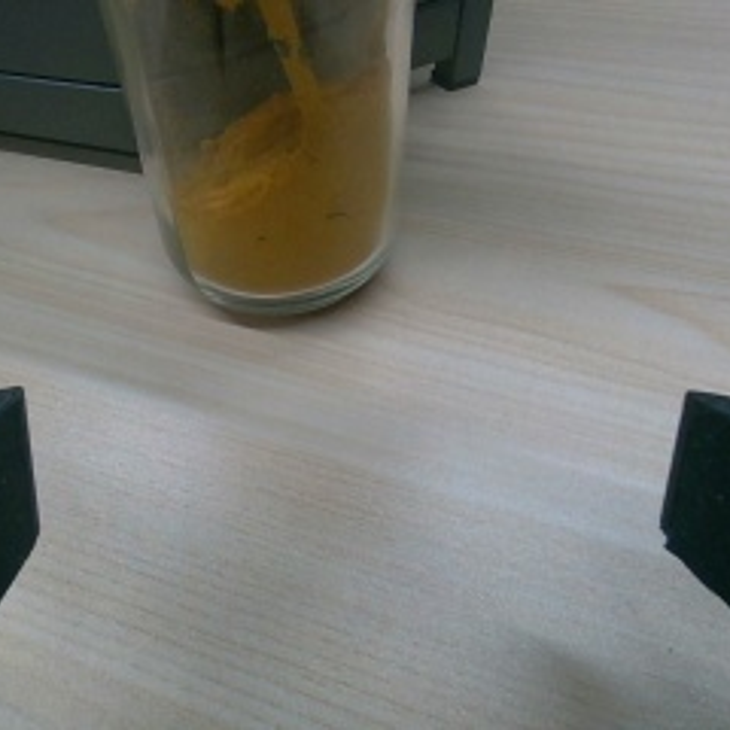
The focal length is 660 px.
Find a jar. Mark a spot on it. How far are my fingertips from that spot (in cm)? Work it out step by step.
Where the fingertips would meet: pixel (336, 415), depth ≈ 11.2 cm
Jar: pixel (266, 80), depth ≈ 11.8 cm
Ahead = object depth - fingertip depth = 11.8 - 11.2 = 0.6 cm
Right of the fingertips ≈ -1.2 cm
Down from the fingertips ≈ -5.9 cm
Total distance = √(ahead² + right² + down²) = √(0.6² + (-1.2)² + (-5.9)²) = 6.1 cm
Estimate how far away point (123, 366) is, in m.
0.155
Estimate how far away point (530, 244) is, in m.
0.174
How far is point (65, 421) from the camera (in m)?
0.145
